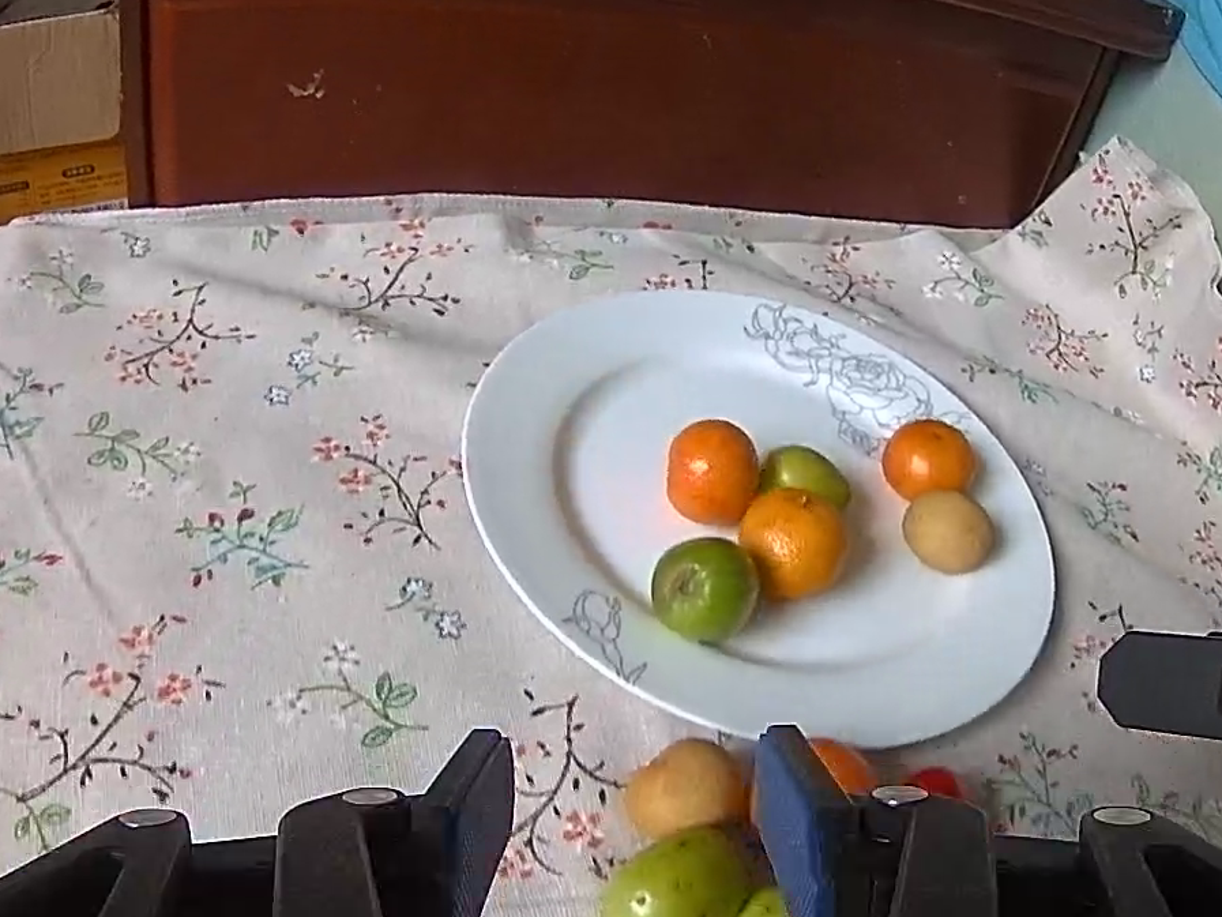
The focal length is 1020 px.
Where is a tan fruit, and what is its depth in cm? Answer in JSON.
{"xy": [947, 532], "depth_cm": 32.2}
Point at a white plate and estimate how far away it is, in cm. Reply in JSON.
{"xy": [991, 657], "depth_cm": 30.3}
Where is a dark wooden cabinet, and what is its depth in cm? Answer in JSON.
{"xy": [612, 44], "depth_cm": 37.4}
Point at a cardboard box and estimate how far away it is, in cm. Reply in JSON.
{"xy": [10, 111], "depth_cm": 41.1}
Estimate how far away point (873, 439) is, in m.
0.38
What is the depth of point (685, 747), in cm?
24.8
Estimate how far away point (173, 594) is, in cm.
26.8
